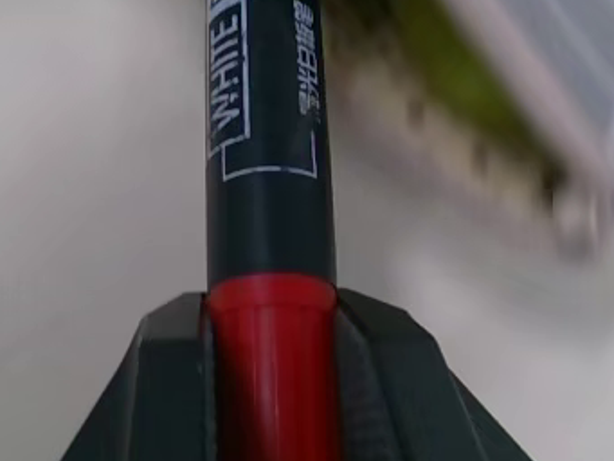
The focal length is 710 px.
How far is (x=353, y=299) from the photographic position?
9.2 centimetres

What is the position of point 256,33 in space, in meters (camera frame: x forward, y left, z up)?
(0.104, 0.007, 0.029)

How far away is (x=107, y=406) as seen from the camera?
70mm

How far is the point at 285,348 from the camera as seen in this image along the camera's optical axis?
0.280ft

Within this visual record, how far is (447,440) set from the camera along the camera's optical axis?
0.067m

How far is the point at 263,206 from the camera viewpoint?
0.095 metres

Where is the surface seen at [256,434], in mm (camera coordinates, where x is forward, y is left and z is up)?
(81, 6, -24)

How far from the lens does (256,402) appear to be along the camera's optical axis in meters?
0.083

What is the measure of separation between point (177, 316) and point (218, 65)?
0.132 ft

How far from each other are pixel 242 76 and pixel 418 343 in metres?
0.046

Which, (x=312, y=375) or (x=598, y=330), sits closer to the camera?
(x=312, y=375)

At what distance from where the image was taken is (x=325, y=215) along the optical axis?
0.099 metres

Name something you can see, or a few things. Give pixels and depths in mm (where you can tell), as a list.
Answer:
- marker (270,159): 98 mm
- highlighter (434,56)

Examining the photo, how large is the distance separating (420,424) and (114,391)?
0.100 ft

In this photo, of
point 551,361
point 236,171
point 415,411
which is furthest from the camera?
point 551,361

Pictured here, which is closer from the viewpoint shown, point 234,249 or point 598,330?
point 234,249

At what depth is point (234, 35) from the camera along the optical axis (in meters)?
0.105
